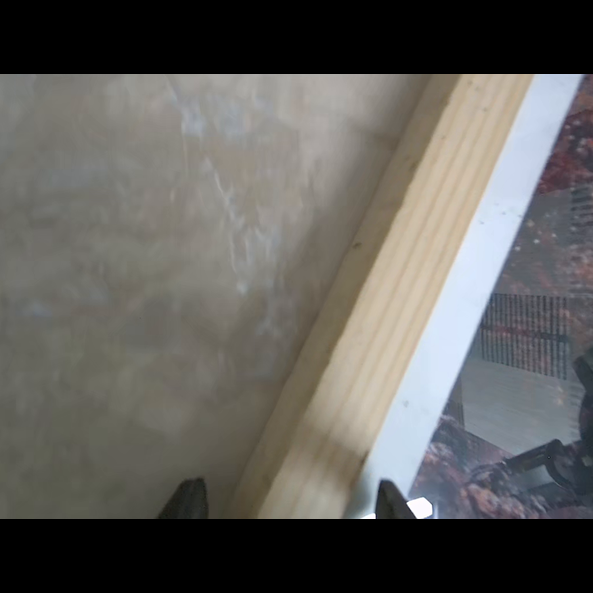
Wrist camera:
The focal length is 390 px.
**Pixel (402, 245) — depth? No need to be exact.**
About 96 mm.

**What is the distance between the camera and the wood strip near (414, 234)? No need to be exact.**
About 97 mm.

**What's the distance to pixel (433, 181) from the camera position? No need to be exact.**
About 99 mm.

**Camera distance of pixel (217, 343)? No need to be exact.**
About 100 mm.

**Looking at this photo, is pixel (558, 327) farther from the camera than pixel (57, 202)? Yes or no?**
Yes.

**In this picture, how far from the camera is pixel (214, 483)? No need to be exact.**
About 100 mm.

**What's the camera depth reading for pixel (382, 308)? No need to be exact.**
About 94 mm.

